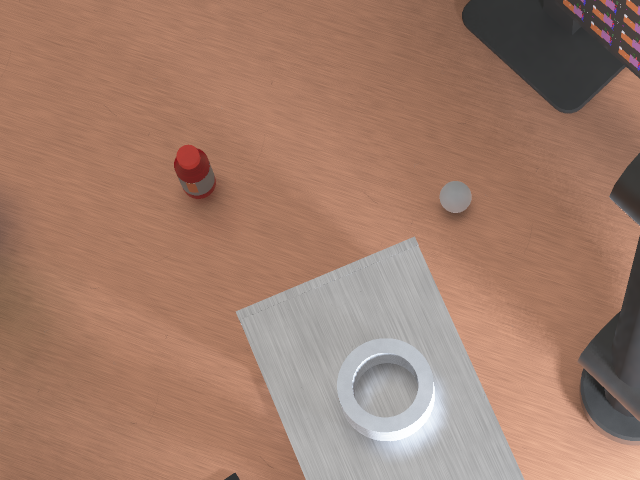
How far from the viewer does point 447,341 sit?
2.33m

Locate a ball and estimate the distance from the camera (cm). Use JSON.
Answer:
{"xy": [455, 196], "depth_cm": 263.8}

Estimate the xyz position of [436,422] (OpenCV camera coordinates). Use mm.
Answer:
(135, 212, 2303)

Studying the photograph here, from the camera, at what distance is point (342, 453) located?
230.1 centimetres

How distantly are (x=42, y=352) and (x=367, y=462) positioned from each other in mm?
572

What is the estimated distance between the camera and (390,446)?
2.30 m

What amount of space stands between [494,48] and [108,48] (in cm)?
54.0

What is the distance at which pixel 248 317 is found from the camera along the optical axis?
236.1 centimetres

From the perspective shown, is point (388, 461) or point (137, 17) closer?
point (388, 461)

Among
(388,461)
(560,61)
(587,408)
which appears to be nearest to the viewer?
(388,461)

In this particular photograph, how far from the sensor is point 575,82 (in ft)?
8.88

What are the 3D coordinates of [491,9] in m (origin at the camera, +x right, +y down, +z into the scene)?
(0.237, -0.319, 2.751)

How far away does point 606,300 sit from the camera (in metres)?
2.62

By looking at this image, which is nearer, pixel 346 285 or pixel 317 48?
pixel 346 285

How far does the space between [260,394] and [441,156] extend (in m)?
0.41

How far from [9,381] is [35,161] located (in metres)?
0.31

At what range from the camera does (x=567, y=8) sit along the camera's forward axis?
2.63 meters

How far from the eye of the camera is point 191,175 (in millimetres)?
2633
